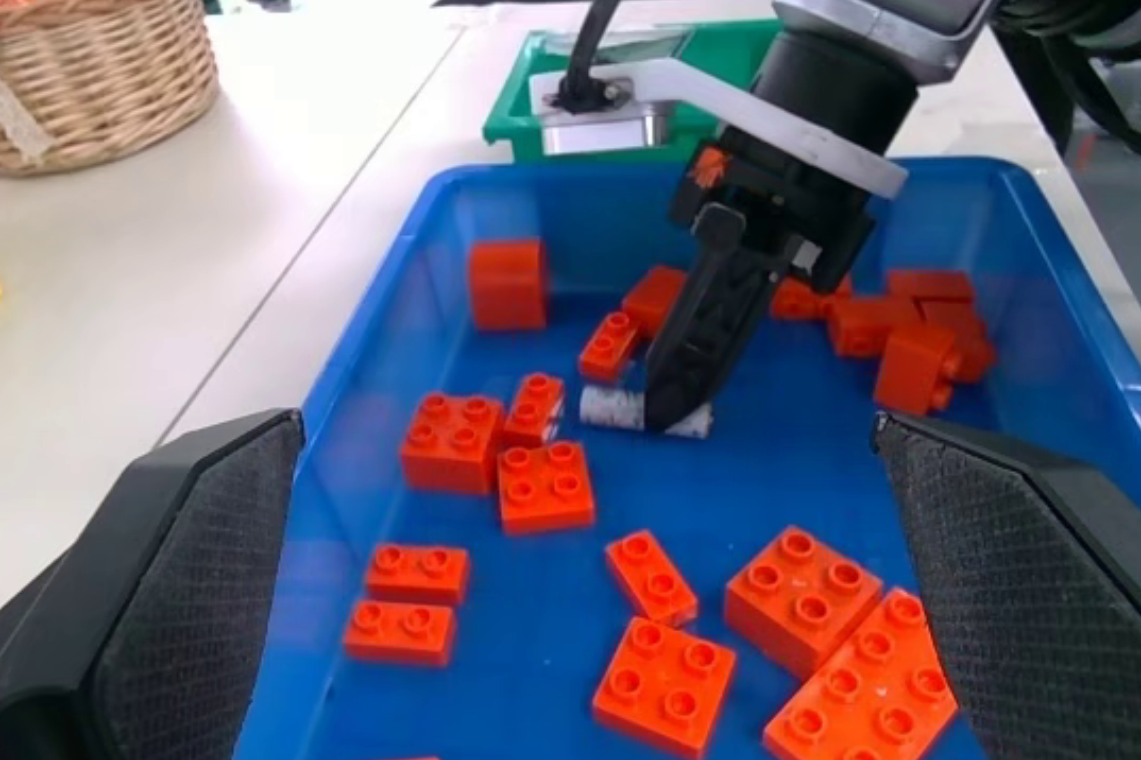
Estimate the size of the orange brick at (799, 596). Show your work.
True size ≈ 3.4 cm
Edge pixels: (761, 648), (834, 552)
Size in pixels = √((834 - 761)² + (648 - 552)²) = 121 px
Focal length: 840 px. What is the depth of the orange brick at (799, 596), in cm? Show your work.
Distance = focal length × true size / size in pixels = 840 × 3.4 / 121 = 23.6 cm
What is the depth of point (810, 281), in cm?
26.2
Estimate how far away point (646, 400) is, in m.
0.290
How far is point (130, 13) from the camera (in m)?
0.517
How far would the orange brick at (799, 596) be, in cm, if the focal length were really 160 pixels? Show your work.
Distance = focal length × true size / size in pixels = 160 × 3.4 / 121 = 4.5 cm
